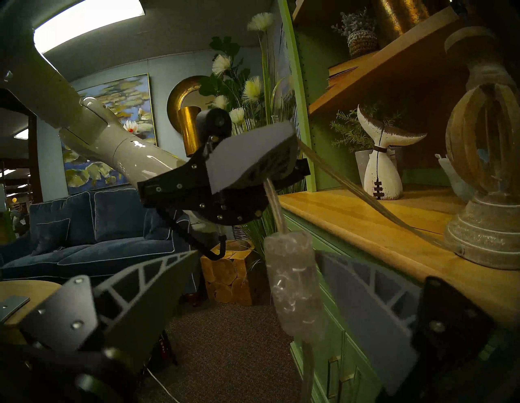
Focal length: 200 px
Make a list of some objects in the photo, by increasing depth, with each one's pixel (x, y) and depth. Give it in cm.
1. white whale tail figurine: [382, 180], 44.0 cm
2. potted green plant: [359, 28], 48.8 cm
3. small plant woven pot: [361, 42], 49.7 cm
4. potted green plant: [353, 136], 55.4 cm
5. white artificial flower: [261, 21], 86.6 cm
6. white artificial flower: [252, 90], 89.3 cm
7. potted green plant: [251, 103], 93.5 cm
8. white artificial flower: [237, 115], 108.8 cm
9. white artificial flower: [221, 63], 112.8 cm
10. wooden block stool: [240, 277], 128.9 cm
11. white artificial flower: [221, 101], 151.8 cm
12. blue sofa: [106, 233], 165.7 cm
13. gold cylindrical vase: [187, 115], 167.8 cm
14. water lily painting: [129, 99], 199.5 cm
15. white artificial flower: [132, 126], 203.3 cm
16. round gold wall plate: [189, 85], 209.2 cm

